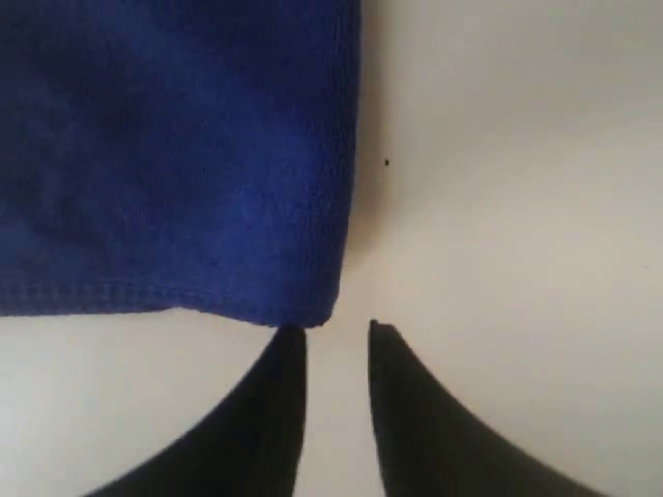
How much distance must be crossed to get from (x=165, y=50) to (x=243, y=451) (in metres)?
0.11

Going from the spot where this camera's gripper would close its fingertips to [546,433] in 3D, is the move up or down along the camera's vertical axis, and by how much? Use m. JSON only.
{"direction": "down", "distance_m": 0.041}

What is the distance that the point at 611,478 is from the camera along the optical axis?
0.19 meters

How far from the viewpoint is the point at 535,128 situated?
149 millimetres

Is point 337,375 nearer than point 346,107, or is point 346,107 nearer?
point 346,107

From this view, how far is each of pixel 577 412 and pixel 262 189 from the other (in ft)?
0.44

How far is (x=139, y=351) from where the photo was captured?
0.17m

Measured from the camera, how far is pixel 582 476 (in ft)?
0.61

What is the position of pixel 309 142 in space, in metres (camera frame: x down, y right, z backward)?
(-0.021, -0.005, -0.129)

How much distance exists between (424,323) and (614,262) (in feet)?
0.20

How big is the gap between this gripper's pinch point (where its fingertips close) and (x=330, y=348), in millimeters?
54

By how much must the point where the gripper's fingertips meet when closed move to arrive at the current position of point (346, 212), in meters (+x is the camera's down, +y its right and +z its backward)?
(-0.035, 0.003, -0.015)

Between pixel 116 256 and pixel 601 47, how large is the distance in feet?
0.49

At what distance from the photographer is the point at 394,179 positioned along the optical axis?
0.15 meters

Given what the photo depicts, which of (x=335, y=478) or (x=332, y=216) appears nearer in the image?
(x=332, y=216)

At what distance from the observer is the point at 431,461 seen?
66 millimetres

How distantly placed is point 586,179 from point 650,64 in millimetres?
35

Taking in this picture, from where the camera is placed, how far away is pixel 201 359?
0.569 feet

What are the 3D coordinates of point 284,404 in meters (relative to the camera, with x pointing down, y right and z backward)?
(0.029, -0.007, -0.083)

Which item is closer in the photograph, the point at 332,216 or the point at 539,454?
the point at 332,216

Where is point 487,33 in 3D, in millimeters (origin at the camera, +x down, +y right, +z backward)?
(-53, 43, -141)

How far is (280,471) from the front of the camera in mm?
75

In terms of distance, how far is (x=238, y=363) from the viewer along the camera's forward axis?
0.17m

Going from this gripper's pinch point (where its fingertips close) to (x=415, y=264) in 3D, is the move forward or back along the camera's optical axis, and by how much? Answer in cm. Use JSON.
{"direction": "forward", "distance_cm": 4.3}
